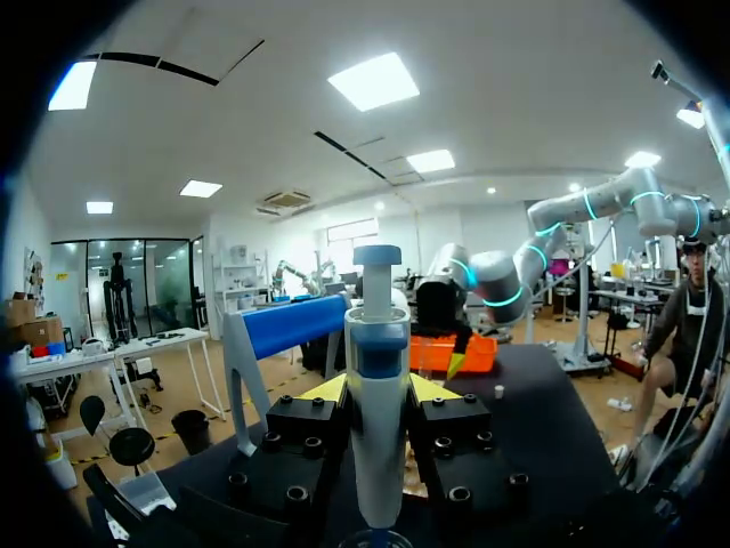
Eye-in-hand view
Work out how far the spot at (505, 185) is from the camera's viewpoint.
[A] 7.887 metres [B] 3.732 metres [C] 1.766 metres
B
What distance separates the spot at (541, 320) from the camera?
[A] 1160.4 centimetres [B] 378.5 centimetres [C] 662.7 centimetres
B
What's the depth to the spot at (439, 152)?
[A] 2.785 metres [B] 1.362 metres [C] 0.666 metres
A
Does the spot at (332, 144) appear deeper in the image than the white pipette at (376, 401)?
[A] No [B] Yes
B
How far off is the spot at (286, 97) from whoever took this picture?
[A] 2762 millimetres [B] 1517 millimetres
B
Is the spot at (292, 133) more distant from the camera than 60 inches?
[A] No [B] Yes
B
